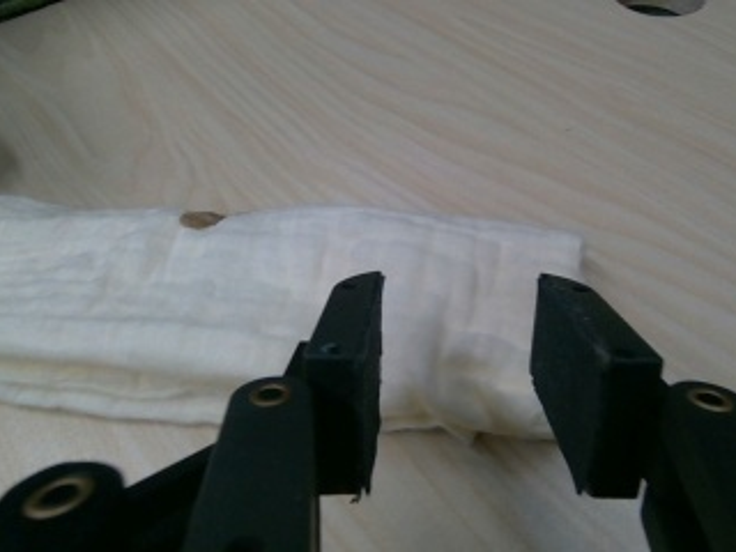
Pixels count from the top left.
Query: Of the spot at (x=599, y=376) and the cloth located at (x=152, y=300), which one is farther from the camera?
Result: The cloth located at (x=152, y=300).
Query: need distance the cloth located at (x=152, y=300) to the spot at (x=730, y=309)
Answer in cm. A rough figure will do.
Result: 18 centimetres.
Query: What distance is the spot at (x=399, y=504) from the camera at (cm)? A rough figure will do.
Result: 13 centimetres.
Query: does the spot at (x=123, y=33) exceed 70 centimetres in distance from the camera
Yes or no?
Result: No.
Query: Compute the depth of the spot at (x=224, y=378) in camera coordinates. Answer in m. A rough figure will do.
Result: 0.14 metres.
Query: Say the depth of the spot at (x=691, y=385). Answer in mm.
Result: 66 millimetres.
